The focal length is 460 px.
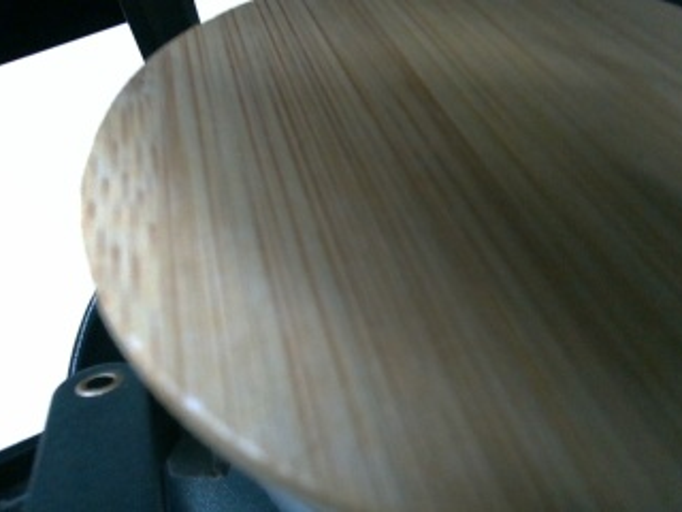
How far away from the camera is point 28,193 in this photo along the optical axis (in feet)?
0.897

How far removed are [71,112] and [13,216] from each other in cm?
10.0

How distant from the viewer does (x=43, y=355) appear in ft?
0.670

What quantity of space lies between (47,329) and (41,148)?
144mm

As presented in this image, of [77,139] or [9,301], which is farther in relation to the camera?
[77,139]

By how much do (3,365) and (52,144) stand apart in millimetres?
159

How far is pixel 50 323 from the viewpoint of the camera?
0.705 feet

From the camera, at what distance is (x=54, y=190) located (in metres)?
0.274

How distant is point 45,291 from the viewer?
22.6 cm

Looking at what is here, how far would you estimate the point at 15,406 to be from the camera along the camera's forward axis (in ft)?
0.623

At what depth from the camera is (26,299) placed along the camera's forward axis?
0.224 meters

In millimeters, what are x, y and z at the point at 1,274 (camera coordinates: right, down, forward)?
(-163, 9, 236)

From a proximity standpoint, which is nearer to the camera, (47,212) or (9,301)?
(9,301)

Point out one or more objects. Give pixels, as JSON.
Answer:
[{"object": "disc", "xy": [482, 246]}]

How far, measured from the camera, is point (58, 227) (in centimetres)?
25.4

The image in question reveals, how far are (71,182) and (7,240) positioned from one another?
0.153 ft

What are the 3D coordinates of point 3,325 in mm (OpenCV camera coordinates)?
(-149, 31, 216)

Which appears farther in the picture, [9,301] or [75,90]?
[75,90]
